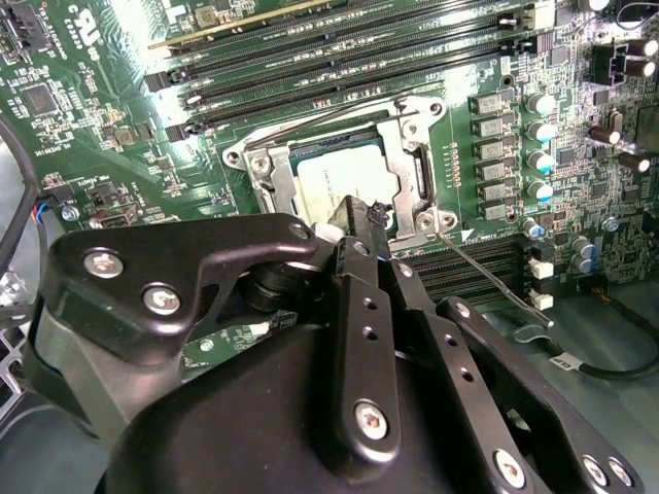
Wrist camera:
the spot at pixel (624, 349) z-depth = 0.191 m
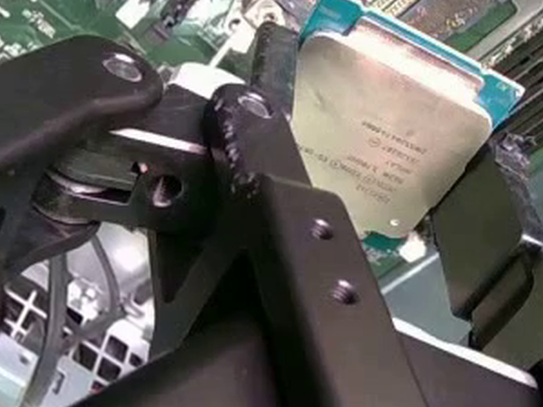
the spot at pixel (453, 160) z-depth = 0.150 m
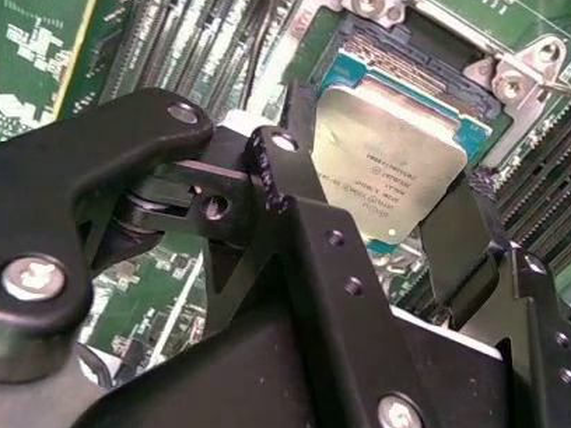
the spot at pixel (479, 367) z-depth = 0.086 m
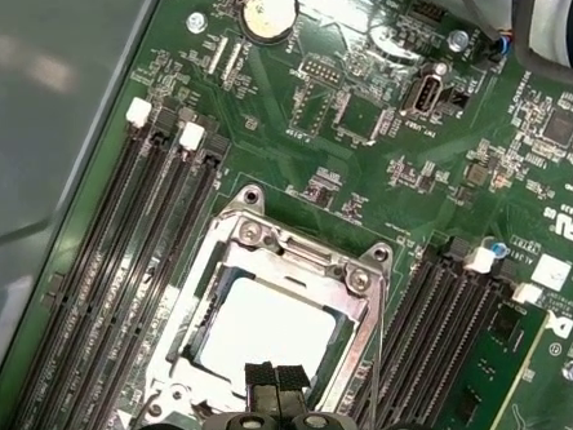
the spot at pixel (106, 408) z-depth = 0.203 m
